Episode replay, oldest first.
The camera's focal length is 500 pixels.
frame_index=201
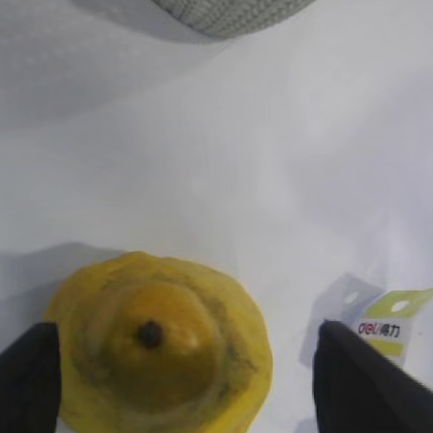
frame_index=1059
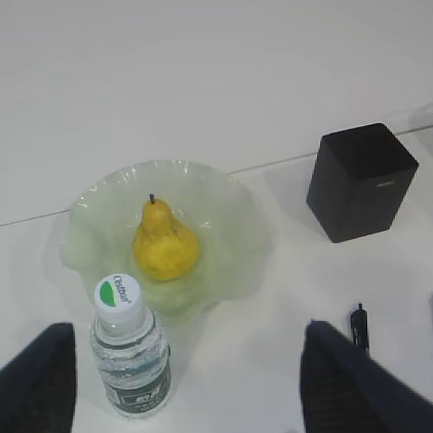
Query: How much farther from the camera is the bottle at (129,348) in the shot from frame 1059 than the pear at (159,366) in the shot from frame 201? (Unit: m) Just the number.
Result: 0.249
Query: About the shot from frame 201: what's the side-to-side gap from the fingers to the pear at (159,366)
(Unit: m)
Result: 0.007 left
